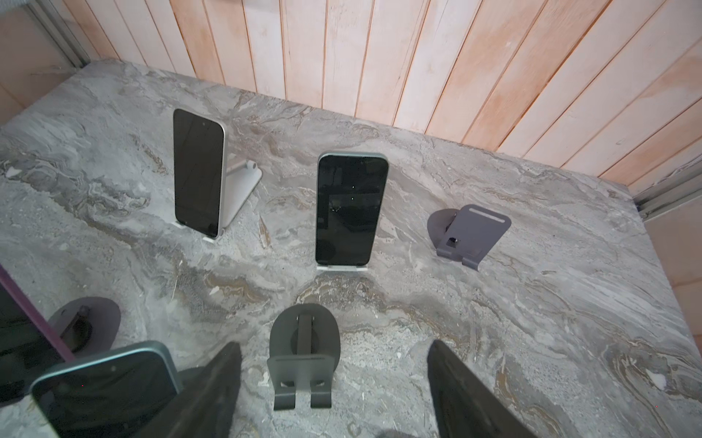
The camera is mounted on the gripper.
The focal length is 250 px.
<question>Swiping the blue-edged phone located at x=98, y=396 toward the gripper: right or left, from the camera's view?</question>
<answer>right</answer>
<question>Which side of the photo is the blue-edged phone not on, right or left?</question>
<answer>right</answer>
